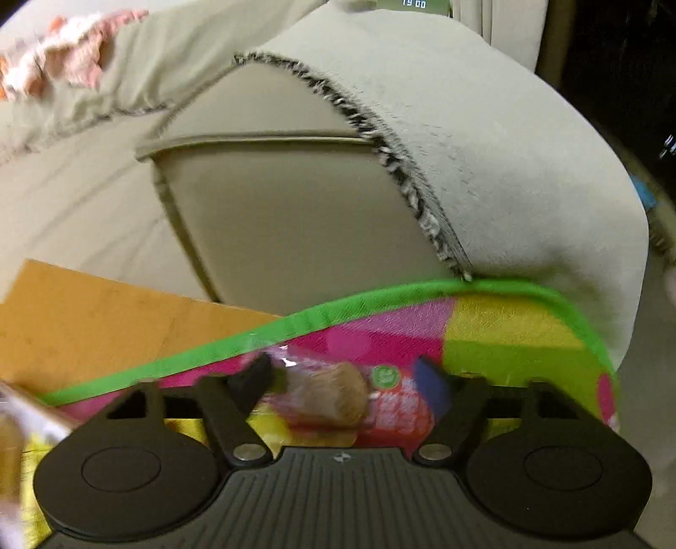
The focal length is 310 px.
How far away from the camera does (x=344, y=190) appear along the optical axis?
11.4 cm

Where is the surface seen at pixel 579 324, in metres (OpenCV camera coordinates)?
(0.153, 0.027, 0.160)

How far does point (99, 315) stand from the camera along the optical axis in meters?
0.19

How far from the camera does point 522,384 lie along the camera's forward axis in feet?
0.53

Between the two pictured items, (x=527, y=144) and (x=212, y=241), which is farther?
(x=212, y=241)

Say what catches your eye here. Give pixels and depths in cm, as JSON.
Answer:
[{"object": "colourful mat", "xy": [515, 334], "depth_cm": 16.7}, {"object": "red packet", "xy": [334, 399], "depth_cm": 14.8}]

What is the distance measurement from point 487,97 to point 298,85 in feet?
0.27

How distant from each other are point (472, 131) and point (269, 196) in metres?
0.08

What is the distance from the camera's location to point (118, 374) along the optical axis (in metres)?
0.16

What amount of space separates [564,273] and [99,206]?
551 millimetres

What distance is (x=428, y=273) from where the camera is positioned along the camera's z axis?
144 mm

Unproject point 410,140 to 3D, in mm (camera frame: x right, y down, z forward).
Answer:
(23, -49, 98)

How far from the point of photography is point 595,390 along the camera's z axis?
156mm

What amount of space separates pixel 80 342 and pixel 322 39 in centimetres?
26.8

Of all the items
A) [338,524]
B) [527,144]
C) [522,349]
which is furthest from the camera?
[522,349]

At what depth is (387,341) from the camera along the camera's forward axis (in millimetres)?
172

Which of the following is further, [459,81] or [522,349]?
[522,349]

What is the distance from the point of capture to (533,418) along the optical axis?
61mm
